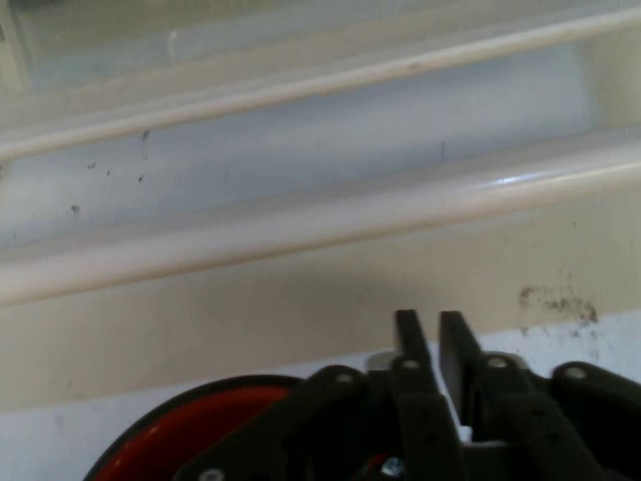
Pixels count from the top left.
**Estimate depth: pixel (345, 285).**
0.299 m

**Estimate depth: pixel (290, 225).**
0.187 m

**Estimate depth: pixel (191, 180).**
0.338 m

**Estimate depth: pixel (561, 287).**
0.281 m

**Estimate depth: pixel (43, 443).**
0.295 m

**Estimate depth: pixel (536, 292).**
0.282 m

